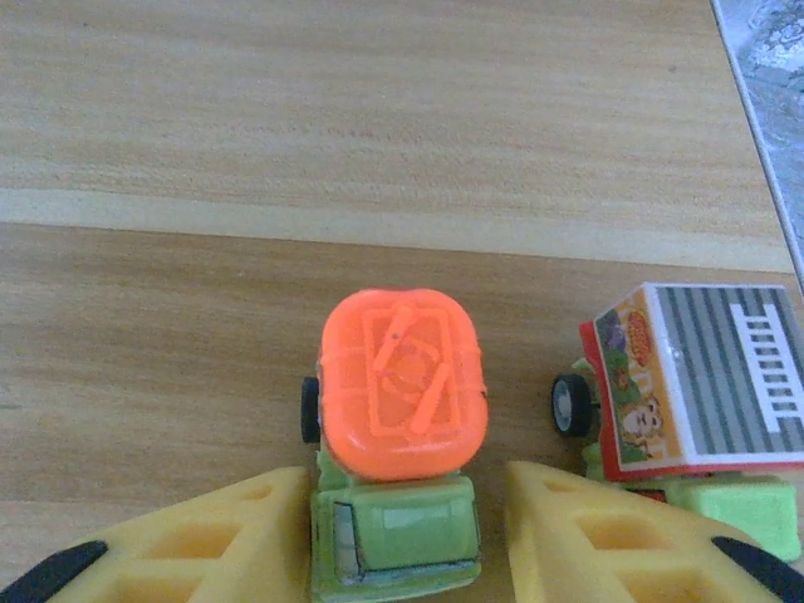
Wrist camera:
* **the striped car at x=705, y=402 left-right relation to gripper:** right
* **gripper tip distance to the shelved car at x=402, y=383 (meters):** 0.033
